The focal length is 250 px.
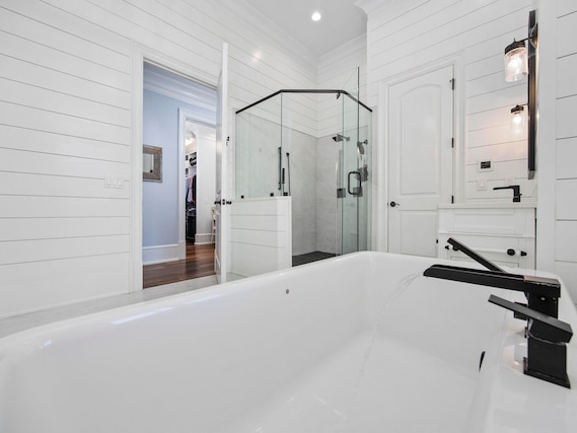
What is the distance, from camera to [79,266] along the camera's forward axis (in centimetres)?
205

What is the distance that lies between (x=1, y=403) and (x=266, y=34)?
13.5 feet

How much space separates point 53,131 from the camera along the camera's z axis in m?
1.94

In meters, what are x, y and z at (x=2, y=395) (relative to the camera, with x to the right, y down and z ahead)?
(-0.55, 0.34, 0.47)

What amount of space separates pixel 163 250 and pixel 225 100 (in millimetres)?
2635

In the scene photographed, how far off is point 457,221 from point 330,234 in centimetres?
200

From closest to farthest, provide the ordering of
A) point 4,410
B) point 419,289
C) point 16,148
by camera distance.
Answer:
1. point 4,410
2. point 419,289
3. point 16,148

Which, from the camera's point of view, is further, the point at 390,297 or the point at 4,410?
the point at 390,297

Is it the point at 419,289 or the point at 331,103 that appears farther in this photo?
the point at 331,103

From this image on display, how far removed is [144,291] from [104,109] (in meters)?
1.68

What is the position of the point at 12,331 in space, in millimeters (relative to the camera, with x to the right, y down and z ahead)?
(-1801, 747, 1609)

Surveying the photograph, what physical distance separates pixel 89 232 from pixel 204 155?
3.74 meters

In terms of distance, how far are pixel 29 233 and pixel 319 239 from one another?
3223 mm

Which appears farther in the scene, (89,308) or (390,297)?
(89,308)

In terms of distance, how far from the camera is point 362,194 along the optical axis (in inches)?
118

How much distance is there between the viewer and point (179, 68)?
265 centimetres

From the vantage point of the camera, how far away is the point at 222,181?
2.17m

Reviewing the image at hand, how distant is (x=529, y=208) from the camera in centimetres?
166

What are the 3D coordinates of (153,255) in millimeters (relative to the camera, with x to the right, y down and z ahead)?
(-2035, 579, 3739)

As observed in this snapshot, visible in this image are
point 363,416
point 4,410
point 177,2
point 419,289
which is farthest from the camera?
point 177,2

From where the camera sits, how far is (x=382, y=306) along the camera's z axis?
156cm

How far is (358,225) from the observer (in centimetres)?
295

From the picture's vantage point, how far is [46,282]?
6.27 ft
